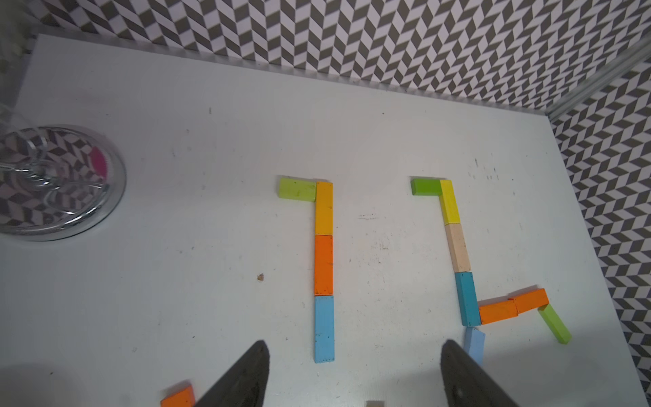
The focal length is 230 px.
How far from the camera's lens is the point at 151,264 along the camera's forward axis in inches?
12.40

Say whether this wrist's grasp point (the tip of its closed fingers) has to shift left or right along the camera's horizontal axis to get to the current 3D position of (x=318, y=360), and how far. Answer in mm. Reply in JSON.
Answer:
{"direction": "left", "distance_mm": 35}

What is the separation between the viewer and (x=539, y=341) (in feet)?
1.459

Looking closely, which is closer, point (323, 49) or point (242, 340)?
point (242, 340)

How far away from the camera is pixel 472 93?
0.579m

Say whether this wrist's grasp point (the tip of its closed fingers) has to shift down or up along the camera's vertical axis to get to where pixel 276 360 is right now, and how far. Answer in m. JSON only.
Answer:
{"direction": "down", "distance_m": 0.141}

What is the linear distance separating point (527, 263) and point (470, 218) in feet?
0.513

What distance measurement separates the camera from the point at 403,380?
36.0 centimetres

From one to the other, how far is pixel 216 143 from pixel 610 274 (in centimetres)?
94.8

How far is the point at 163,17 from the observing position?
380 millimetres

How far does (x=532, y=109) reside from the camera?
25.99 inches

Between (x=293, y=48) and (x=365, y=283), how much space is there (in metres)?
0.435

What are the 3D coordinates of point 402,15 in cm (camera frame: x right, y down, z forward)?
(10.7, -33.9, 41.1)

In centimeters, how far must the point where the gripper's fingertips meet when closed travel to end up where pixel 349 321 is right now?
28.8

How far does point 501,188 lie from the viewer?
1.768 ft

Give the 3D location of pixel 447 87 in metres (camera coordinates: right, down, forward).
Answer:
(0.254, -0.292, 0.553)

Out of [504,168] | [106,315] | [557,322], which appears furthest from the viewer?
[504,168]

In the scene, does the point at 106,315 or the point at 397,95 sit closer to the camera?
the point at 106,315

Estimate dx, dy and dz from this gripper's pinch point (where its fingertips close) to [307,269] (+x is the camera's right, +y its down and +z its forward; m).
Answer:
(-0.058, 0.031, 0.273)

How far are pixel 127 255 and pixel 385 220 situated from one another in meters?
0.397

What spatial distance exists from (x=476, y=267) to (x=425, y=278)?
12.0 centimetres

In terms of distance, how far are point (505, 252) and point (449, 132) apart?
280 millimetres

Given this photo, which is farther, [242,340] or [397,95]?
[397,95]

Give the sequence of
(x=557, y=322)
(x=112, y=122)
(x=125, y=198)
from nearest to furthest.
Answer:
(x=125, y=198) < (x=112, y=122) < (x=557, y=322)

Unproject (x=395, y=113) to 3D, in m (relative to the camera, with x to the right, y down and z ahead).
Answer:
(0.120, -0.217, 0.518)

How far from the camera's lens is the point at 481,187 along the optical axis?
0.523m

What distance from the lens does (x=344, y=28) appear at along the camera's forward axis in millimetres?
420
